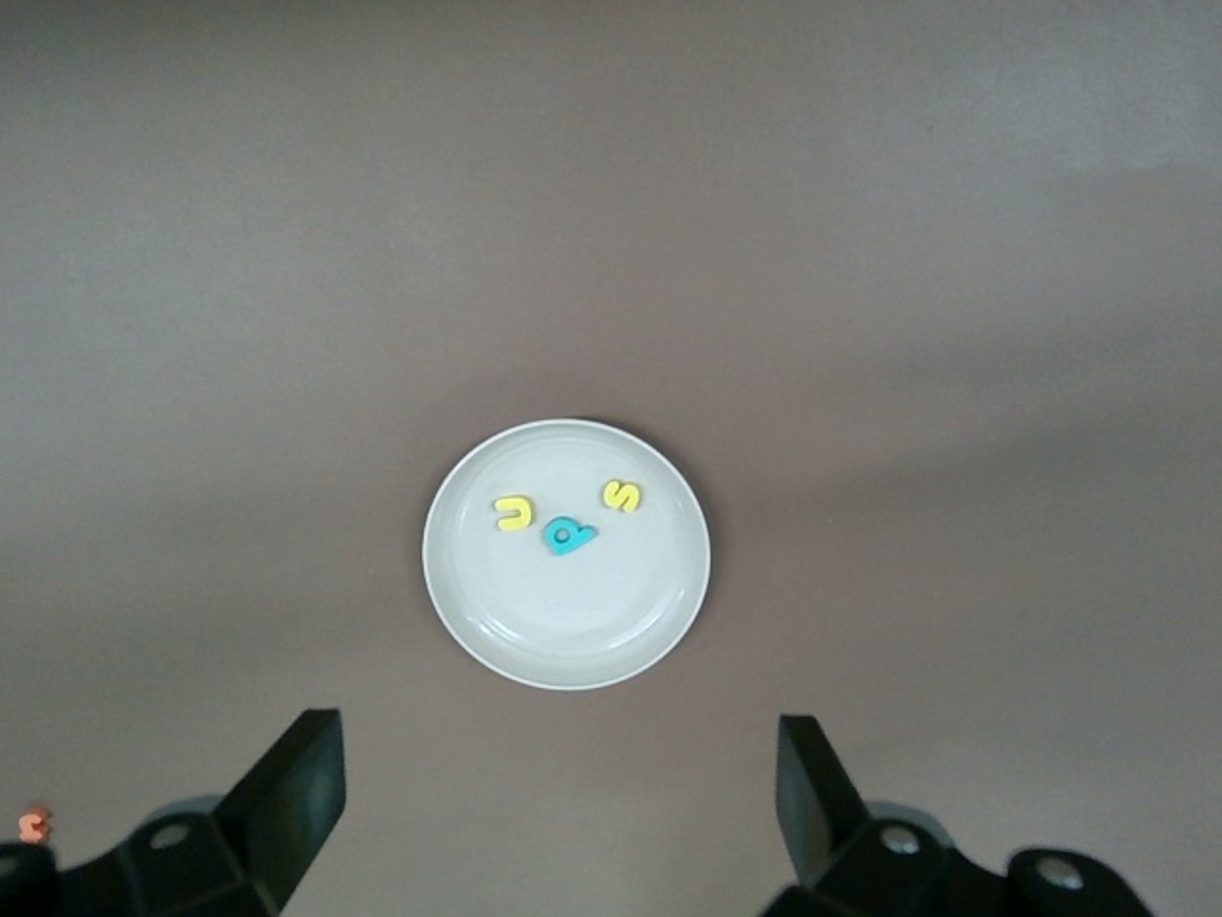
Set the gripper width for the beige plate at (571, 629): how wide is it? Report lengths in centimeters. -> 19.9 cm
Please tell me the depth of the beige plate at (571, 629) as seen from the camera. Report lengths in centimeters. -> 54.2 cm
